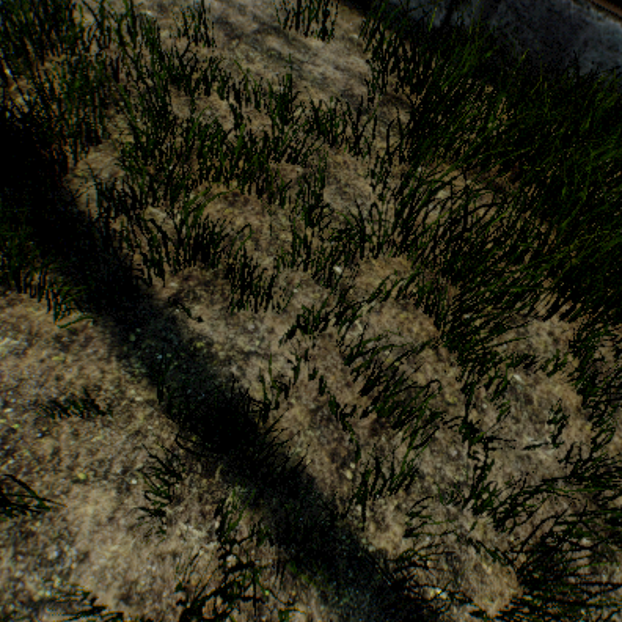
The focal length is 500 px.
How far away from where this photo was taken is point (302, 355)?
2.16 m

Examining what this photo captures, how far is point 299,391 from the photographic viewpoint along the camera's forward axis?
2.07 metres

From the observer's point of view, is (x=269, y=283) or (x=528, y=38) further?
(x=528, y=38)

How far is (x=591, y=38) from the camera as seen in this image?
3.08 meters

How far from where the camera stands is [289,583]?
5.59ft

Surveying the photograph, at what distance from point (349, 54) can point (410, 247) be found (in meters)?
1.85

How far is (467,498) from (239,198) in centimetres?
175

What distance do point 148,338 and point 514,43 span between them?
308 cm

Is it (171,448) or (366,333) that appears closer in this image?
(171,448)

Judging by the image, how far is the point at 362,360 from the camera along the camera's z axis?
7.21 ft

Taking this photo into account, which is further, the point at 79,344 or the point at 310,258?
the point at 310,258

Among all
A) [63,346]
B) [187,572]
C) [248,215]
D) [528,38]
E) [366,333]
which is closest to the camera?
[187,572]

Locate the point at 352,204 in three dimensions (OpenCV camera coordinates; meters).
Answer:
(0.24, -0.58, 2.71)

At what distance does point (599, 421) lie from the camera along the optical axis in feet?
6.97

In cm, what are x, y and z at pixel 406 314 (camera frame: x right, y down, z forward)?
(47, 2, 237)

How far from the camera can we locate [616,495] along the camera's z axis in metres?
1.87

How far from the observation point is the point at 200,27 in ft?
10.0

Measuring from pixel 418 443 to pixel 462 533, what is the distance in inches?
14.4

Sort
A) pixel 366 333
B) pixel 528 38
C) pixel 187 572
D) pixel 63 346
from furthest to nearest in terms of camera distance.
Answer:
pixel 528 38
pixel 366 333
pixel 63 346
pixel 187 572

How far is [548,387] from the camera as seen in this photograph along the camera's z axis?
2278 millimetres

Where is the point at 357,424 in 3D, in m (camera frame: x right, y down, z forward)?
(0.20, 0.46, 2.03)

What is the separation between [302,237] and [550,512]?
5.43ft

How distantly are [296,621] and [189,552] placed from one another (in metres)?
0.41
